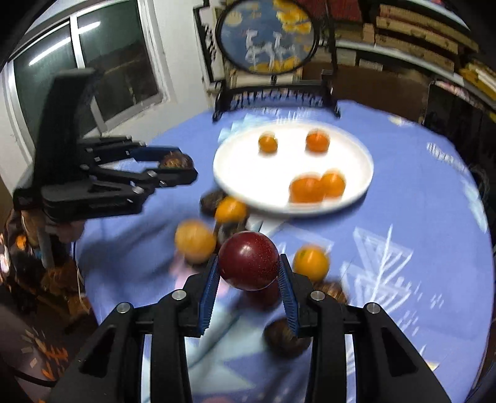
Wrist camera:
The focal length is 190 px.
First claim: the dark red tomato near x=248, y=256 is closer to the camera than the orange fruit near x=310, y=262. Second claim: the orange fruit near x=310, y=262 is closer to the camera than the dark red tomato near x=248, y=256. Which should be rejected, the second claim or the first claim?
The second claim
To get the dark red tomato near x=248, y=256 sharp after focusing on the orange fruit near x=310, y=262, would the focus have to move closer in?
Yes
